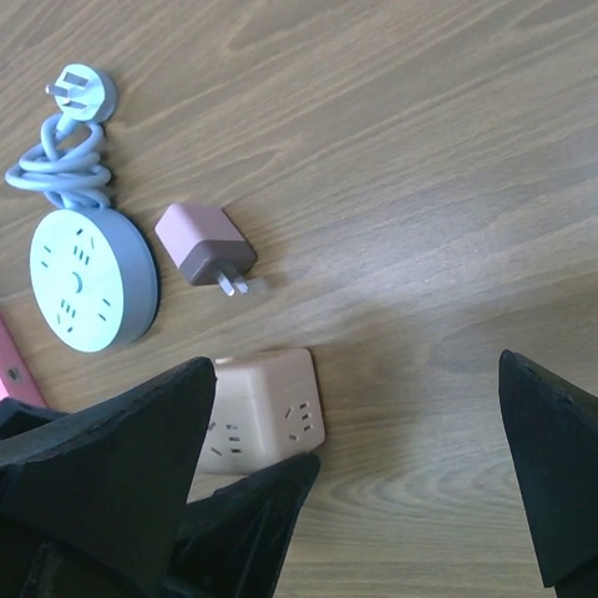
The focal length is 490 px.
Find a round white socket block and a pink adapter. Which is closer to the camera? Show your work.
Round white socket block: at (91, 262), depth ≈ 32.4 cm
Pink adapter: at (0, 374), depth ≈ 40.2 cm
Comparison: 32.4 < 40.2
Closer: round white socket block
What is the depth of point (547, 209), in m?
0.229
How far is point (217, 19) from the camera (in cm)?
30.0
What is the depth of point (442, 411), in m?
0.263
